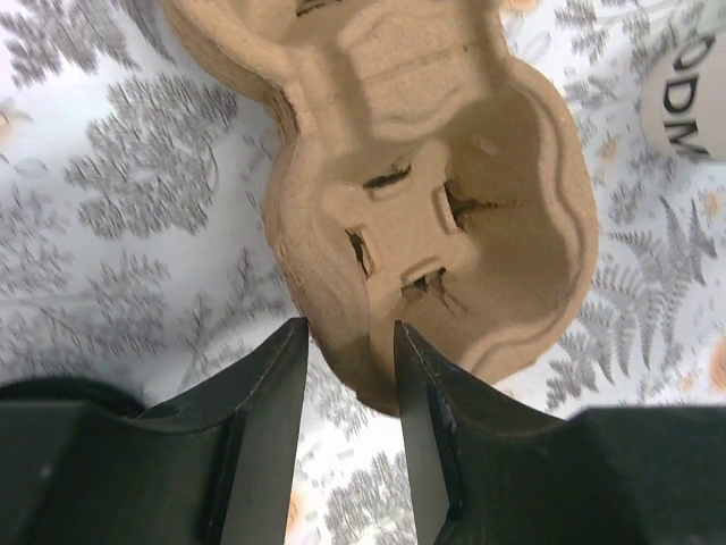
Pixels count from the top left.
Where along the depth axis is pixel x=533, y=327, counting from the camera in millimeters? 158 mm
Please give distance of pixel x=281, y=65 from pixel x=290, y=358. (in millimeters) 76 mm
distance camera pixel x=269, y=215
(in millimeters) 127 mm
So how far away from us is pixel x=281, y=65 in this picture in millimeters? 114 mm
